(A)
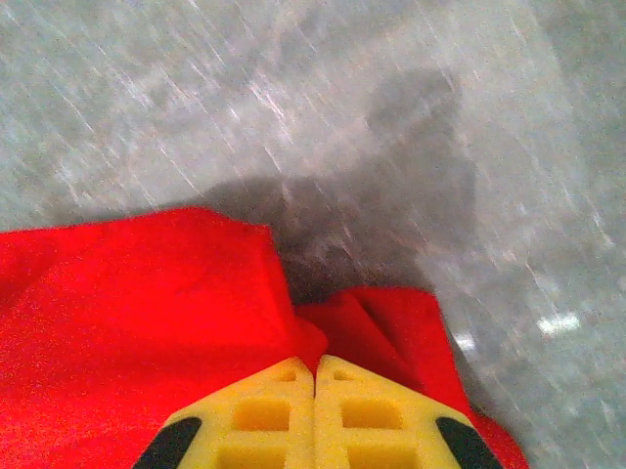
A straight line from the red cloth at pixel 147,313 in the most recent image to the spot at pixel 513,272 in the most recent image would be 6.2 inches long.
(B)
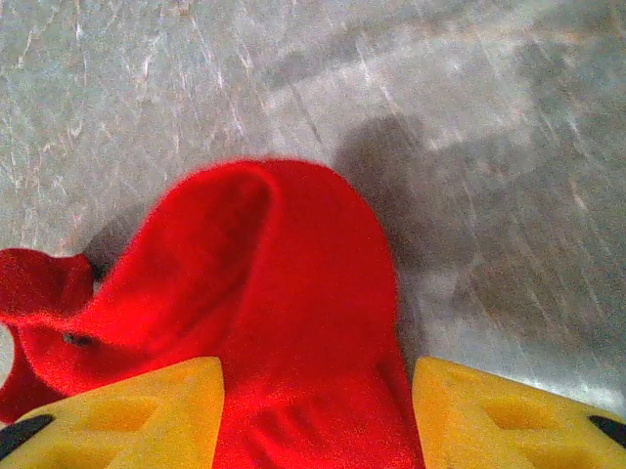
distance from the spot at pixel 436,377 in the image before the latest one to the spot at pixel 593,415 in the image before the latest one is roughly 3.1 inches
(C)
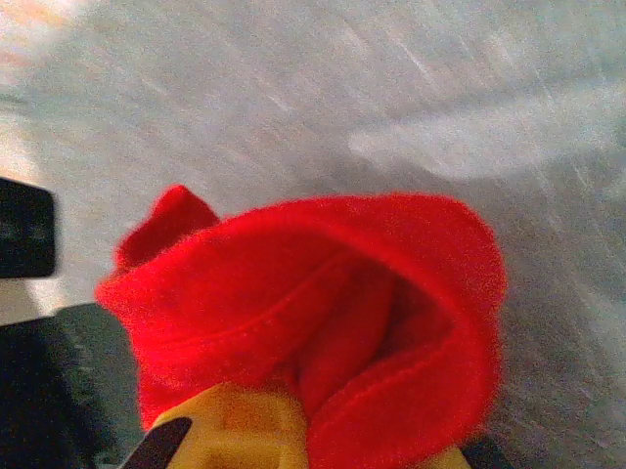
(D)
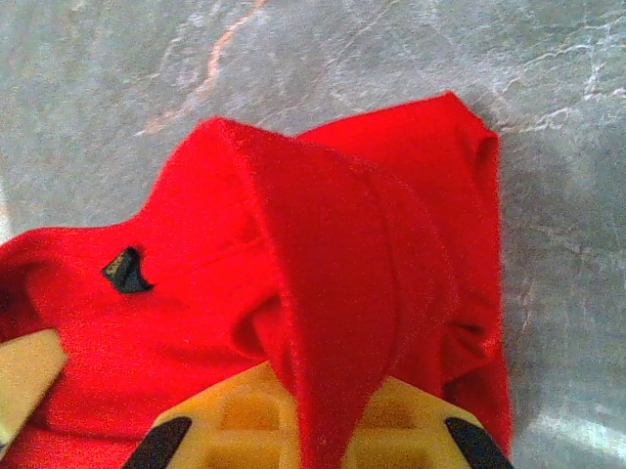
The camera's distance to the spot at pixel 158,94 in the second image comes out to 5.2 inches.
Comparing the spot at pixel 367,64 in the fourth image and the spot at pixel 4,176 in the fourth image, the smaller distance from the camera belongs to the spot at pixel 367,64 in the fourth image.
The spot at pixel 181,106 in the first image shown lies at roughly 6.6 inches from the camera.
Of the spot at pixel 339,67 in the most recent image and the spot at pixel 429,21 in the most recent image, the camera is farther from the spot at pixel 339,67 in the most recent image.
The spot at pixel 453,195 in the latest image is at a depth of 4.7 inches.
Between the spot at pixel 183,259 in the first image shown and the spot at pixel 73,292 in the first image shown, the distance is 2.4 inches.
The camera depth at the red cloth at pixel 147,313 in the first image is 6.6 inches.
